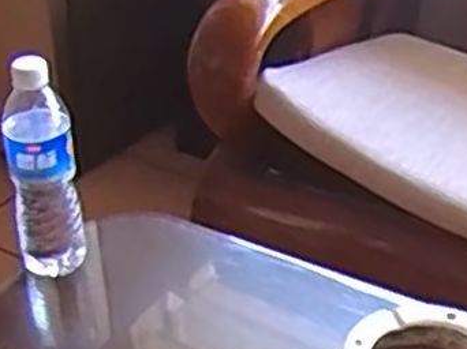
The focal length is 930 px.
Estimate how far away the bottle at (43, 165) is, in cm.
92.3
